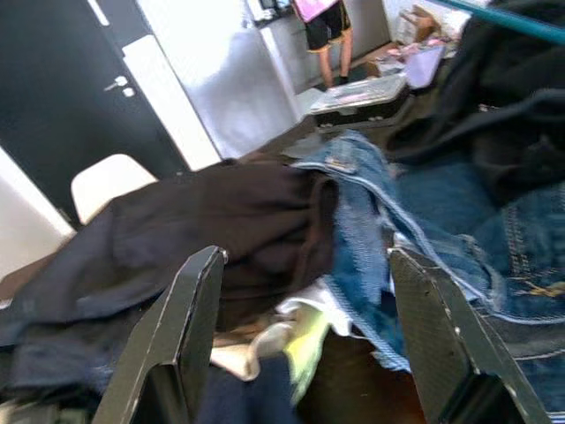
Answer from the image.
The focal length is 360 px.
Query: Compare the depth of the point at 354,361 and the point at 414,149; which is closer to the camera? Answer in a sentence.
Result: Comparing the point at 354,361 and the point at 414,149, the smaller distance from the camera belongs to the point at 354,361.
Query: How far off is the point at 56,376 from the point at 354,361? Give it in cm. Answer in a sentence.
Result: A straight line from the point at 354,361 to the point at 56,376 would be 19.6 centimetres long.
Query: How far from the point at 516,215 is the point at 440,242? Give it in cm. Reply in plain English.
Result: Straight-line distance, the point at 440,242 to the point at 516,215: 7.2 centimetres.
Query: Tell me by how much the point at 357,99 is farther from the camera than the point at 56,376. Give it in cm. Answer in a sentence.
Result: The point at 357,99 is more remote from the camera than the point at 56,376 by 40.9 centimetres.
